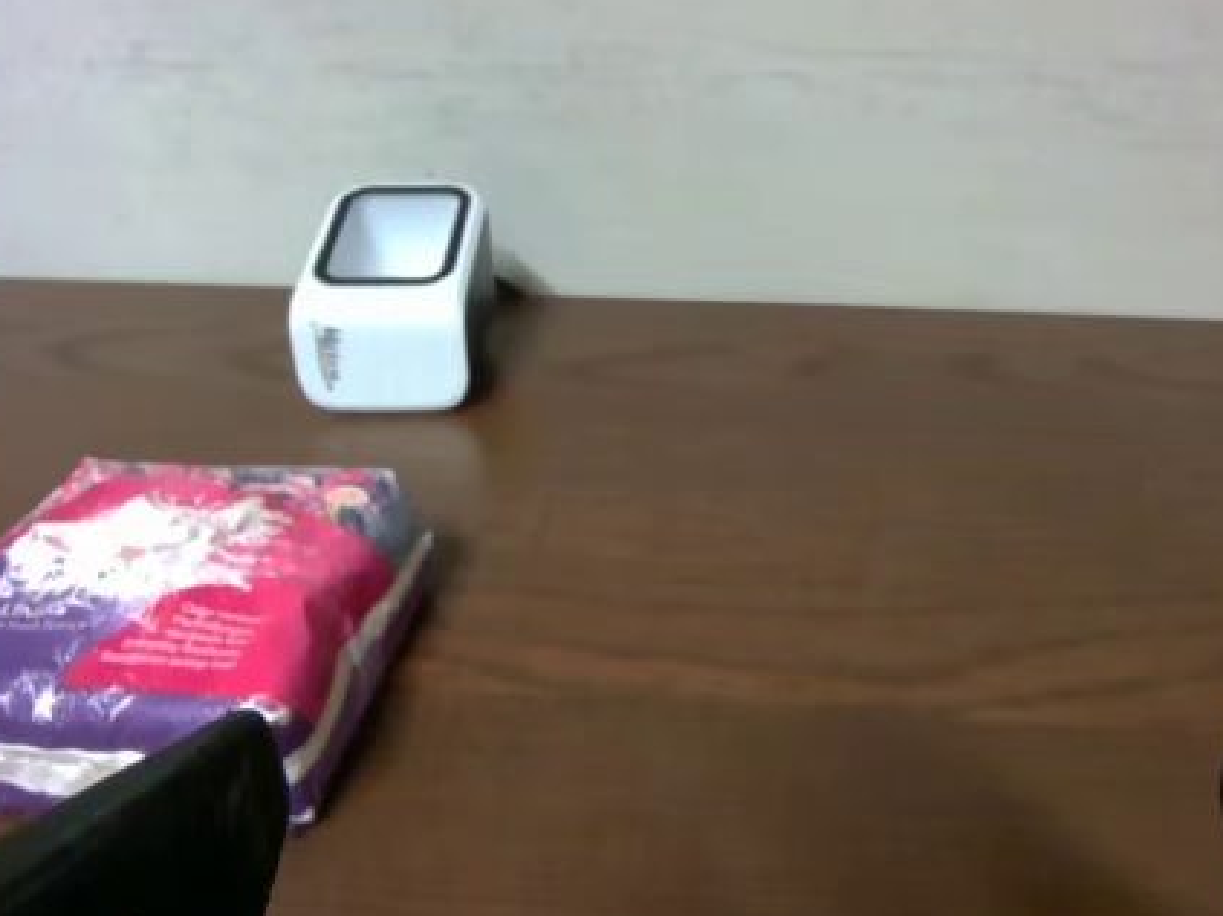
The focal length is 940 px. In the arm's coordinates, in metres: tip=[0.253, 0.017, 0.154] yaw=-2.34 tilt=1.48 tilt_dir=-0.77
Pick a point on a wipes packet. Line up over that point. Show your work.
Wipes packet: pixel (198, 590)
Spot straight below the gripper: below the image
Error right in the image ≈ -0.160 m
Error up in the image ≈ 0.149 m
Image right, in the arm's axes = (cos(yaw), sin(yaw)) = (cos(-2.34), sin(-2.34)) = (-0.696, -0.718)
Image up, in the arm's axes = (-sin(yaw), cos(yaw)) = (0.718, -0.696)
Move = error right × image right + error up × image up = -0.160 × (-0.696, -0.718) + 0.149 × (0.718, -0.696) = (0.218, 0.011) m
Goal = tip + move = (0.253, 0.017) + (0.218, 0.011) = (0.471, 0.028) m
Distance to move = √(0.218² + 0.011²) = 0.218 m
Lined up before the move (within 0.02 m)? 0.218 ≥ 0.02, so no
